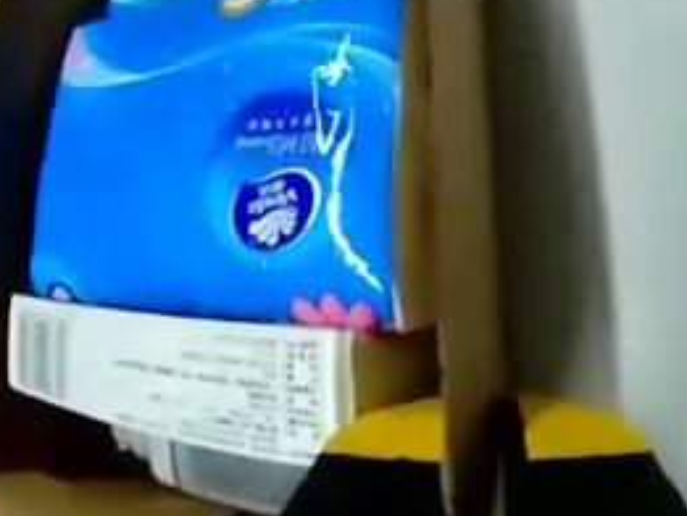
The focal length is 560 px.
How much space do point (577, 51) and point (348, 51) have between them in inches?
3.56

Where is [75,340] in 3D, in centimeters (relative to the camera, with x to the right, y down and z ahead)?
(-7.2, 2.4, 13.5)

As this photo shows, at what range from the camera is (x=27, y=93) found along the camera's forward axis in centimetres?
16.4

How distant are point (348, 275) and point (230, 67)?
6.0 centimetres

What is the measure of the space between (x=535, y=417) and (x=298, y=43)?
0.10 m

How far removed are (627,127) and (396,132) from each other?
0.09m

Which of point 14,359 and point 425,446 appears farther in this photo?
point 14,359

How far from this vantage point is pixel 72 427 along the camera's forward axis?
0.18 meters

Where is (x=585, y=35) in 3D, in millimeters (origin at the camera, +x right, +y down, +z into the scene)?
(79, -73, 161)

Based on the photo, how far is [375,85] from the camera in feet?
0.37

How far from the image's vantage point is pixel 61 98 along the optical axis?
6.16 inches

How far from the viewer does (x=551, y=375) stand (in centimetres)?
14.9

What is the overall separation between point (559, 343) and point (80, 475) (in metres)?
0.17

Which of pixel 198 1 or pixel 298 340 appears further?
pixel 198 1

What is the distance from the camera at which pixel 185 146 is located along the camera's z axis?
0.423ft

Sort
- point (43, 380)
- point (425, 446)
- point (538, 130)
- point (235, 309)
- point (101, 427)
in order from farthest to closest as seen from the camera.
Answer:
point (101, 427) > point (538, 130) > point (43, 380) > point (235, 309) > point (425, 446)

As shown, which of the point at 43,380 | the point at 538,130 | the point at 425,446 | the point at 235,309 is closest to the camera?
the point at 425,446

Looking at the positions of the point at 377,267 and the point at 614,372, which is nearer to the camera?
the point at 377,267

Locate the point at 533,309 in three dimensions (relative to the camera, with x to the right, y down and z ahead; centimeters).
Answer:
(5.4, 1.6, 15.4)

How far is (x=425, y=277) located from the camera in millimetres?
116

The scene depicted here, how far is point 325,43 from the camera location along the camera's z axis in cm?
11.9

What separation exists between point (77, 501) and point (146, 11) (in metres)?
0.15

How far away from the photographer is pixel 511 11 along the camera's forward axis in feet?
0.57
